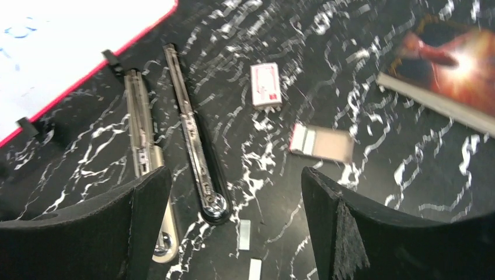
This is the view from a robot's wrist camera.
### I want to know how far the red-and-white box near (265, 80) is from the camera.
14.5 inches

